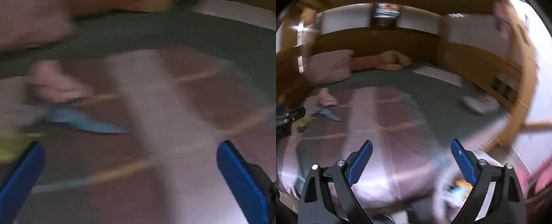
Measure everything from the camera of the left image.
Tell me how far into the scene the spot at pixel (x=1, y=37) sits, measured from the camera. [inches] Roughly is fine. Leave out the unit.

26

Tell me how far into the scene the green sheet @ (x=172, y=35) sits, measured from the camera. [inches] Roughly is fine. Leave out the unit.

30

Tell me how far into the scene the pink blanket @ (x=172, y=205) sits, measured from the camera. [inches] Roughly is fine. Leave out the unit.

12

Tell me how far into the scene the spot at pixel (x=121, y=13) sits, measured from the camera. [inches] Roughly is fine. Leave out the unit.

38

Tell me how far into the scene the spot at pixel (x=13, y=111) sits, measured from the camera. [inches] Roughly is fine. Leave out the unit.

18

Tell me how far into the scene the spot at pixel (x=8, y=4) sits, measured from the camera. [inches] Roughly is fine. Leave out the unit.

27

